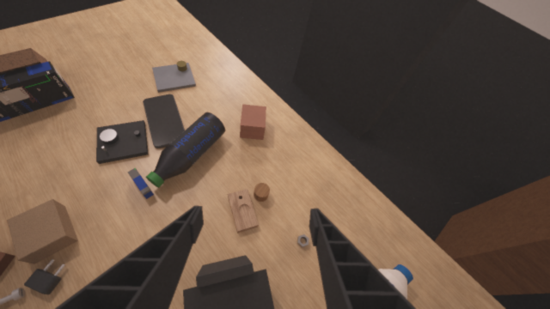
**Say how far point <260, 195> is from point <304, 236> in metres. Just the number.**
0.110

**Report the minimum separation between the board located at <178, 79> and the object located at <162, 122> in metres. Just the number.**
0.017

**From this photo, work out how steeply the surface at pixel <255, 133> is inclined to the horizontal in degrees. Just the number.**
90

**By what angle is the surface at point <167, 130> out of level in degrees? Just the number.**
0

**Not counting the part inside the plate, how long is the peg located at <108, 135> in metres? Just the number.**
0.012

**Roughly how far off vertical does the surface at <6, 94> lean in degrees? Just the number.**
0

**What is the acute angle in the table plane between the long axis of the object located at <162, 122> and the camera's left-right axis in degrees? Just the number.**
66

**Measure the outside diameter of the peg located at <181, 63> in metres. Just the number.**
0.023

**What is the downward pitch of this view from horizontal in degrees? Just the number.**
58

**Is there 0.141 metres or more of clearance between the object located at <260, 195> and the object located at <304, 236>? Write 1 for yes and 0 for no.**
0

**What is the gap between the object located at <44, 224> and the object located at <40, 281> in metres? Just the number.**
0.011

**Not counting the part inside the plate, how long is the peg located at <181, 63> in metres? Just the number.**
0.015

